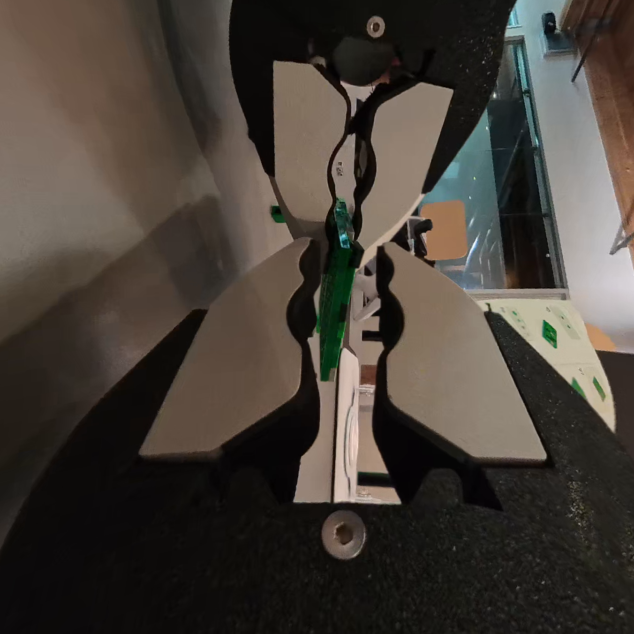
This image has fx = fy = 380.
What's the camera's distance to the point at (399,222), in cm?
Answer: 15.7 cm
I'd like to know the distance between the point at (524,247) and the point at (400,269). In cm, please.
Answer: 457.8 cm
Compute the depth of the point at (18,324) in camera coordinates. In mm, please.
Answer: 92 mm
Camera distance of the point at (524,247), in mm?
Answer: 3971 mm
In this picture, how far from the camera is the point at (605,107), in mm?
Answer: 3906 mm
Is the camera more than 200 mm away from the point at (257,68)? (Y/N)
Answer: N
